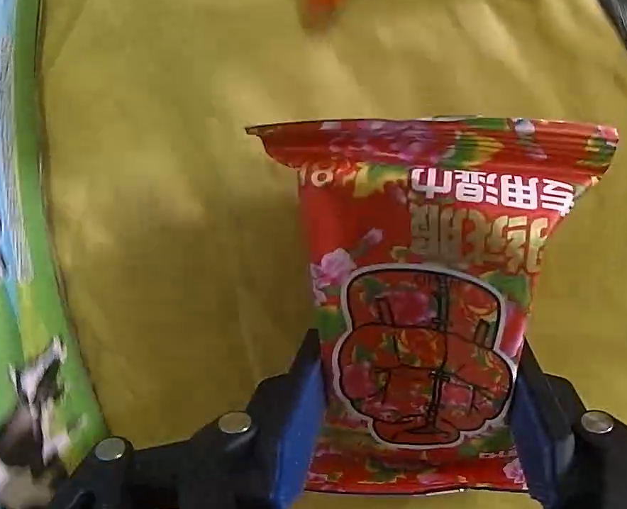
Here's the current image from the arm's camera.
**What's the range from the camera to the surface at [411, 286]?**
9 cm.

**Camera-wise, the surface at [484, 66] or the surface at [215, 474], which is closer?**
The surface at [215, 474].

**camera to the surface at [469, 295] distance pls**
8 cm.

